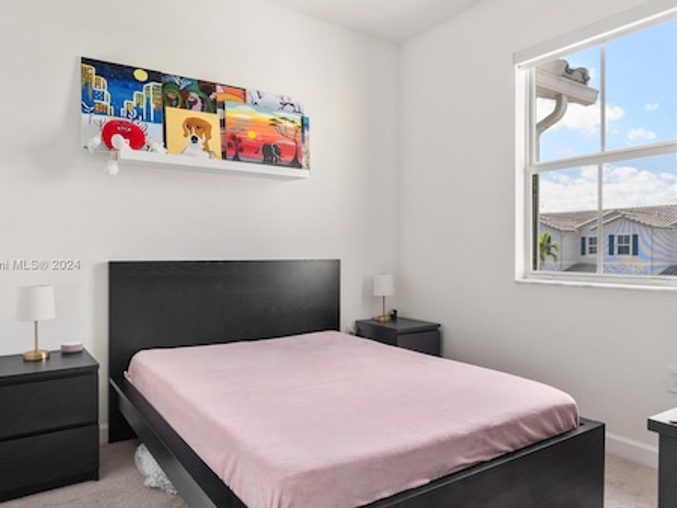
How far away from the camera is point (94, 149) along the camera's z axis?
3046 millimetres

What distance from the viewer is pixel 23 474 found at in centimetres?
244

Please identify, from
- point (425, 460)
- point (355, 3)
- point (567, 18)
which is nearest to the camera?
point (425, 460)

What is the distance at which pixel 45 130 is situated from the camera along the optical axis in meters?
3.03

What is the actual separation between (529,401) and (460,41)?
2.76 m

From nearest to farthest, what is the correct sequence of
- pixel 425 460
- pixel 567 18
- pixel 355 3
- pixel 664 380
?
pixel 425 460
pixel 664 380
pixel 567 18
pixel 355 3

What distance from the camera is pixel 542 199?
3427mm

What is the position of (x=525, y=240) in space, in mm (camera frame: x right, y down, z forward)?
(1244, -89, 3456)

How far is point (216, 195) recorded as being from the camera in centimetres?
355

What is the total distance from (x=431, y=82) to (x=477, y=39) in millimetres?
492

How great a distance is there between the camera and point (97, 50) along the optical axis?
3169 mm

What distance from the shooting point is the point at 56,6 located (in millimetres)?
3060

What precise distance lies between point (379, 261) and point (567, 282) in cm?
157

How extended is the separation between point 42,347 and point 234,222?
1324 mm

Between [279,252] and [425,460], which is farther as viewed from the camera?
[279,252]

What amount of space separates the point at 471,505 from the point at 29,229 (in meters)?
2.64

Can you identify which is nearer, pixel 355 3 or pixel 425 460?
pixel 425 460

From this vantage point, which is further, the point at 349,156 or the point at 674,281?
the point at 349,156

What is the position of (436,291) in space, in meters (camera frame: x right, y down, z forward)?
(0.75, 0.29, 4.02)

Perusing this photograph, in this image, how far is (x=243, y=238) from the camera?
3.64 meters

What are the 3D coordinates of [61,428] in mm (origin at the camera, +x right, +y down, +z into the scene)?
(-1291, 819, 2541)

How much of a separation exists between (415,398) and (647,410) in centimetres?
144

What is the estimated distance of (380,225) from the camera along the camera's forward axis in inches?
169
